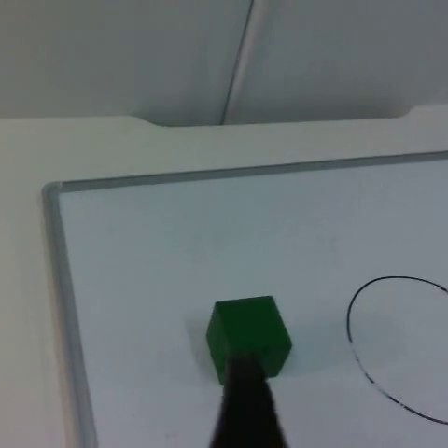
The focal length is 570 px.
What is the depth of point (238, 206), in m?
0.613
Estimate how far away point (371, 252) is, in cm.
58.6
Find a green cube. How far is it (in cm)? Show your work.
Location: (245, 326)
Edge pixels: (208, 344), (288, 332)
Apparent span = √((288 - 208)² + (344 - 332)²) = 81 px
Real span ≈ 6.7 cm
Depth = focal length · real span / apparent span = 570 · 6.7 / 81 = 47.1 cm
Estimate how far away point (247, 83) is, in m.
0.729
